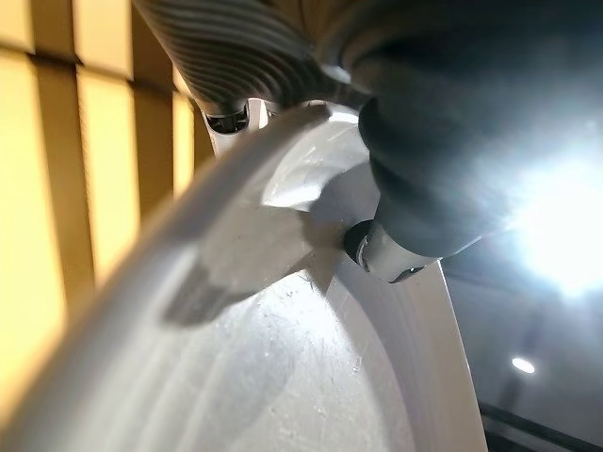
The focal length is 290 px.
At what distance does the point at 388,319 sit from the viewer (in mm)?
163

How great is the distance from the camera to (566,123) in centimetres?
4.6

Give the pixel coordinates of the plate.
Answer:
(283,358)

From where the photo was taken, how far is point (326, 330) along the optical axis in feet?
0.417

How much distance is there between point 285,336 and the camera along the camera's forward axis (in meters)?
0.108

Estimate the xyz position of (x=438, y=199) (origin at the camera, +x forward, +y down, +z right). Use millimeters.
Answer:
(68, -10, 30)

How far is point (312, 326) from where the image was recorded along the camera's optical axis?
0.119 m

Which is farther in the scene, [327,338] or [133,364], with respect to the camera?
[327,338]

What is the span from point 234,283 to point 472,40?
77 mm

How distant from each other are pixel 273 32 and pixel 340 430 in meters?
0.142

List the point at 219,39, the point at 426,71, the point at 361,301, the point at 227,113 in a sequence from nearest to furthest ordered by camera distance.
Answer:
the point at 426,71 < the point at 219,39 < the point at 227,113 < the point at 361,301

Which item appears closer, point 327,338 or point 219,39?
point 219,39

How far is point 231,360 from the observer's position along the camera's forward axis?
0.088m

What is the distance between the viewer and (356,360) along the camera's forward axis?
14.1 cm

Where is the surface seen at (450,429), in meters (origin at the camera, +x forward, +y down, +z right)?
(0.177, 0.112, 0.085)

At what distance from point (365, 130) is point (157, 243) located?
5.5cm

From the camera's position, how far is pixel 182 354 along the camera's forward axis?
7.2 centimetres

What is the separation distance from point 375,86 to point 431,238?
42mm
